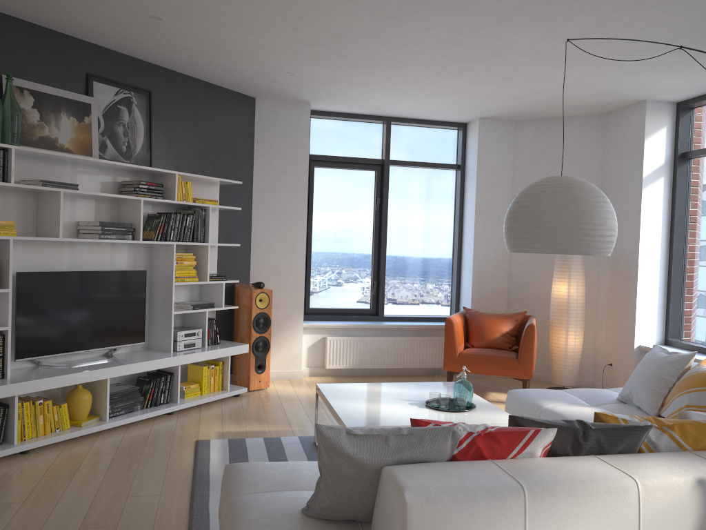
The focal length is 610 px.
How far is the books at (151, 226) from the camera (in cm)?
518.0
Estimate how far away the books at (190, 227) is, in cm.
548.7
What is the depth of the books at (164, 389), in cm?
522.7
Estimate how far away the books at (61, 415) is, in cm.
441.9
